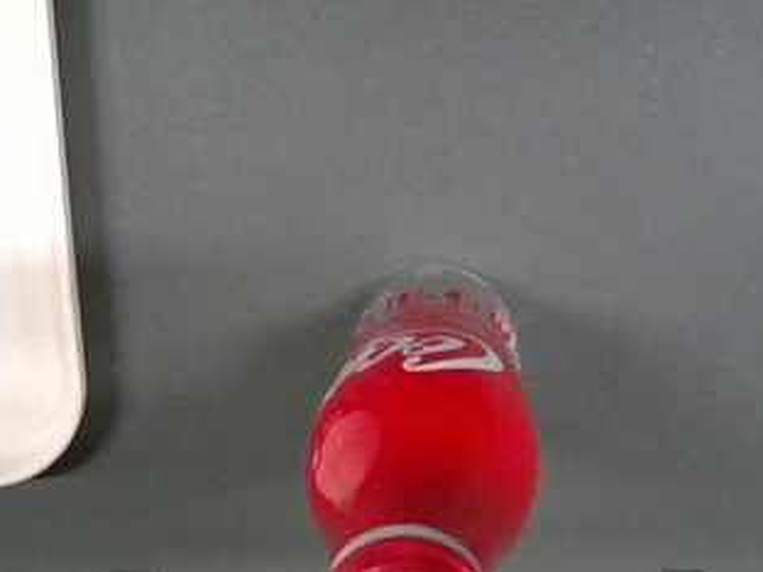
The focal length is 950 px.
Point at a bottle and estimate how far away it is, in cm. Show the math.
Location: (421, 490)
Edges: (311, 512), (529, 512)
Span in pixels = 529 - 311 = 218 px
Actual span: about 4.3 cm
Depth = focal length * actual span / span in pixels = 950 * 4.3 / 218 = 18.7 cm
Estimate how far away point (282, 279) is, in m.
0.310
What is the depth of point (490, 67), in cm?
29.8
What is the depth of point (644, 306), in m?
0.313
